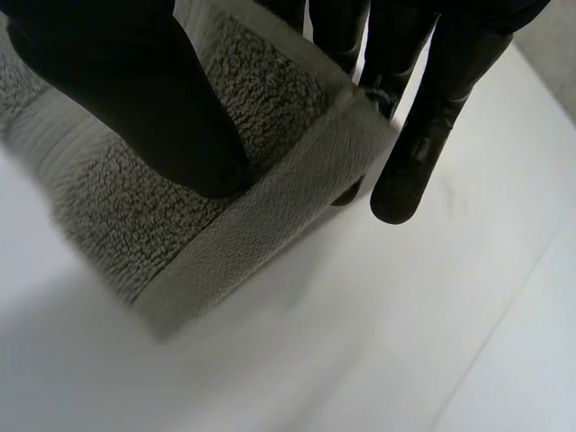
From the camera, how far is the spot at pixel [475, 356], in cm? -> 26.6 cm
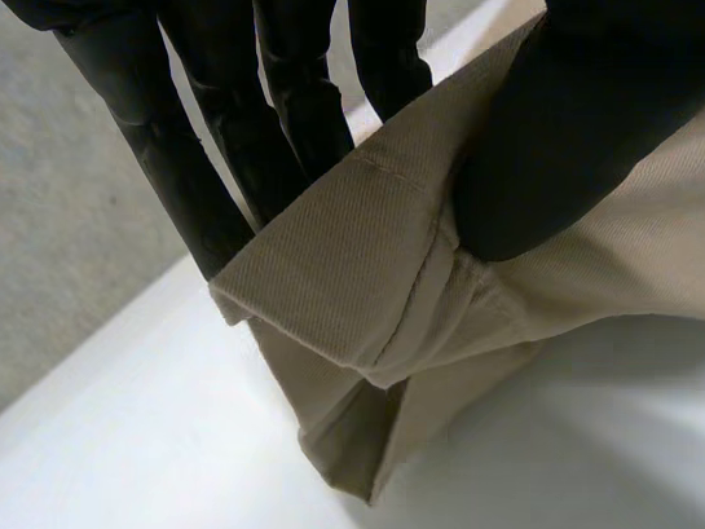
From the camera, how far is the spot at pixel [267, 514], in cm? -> 19.9 cm
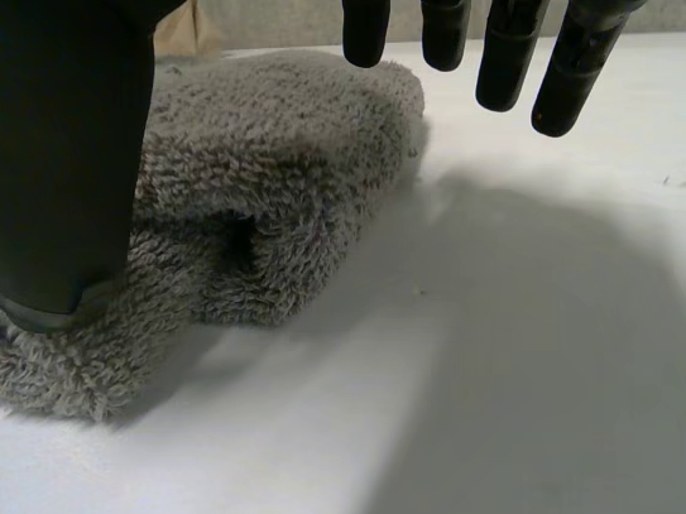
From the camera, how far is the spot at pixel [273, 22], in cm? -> 81.6 cm
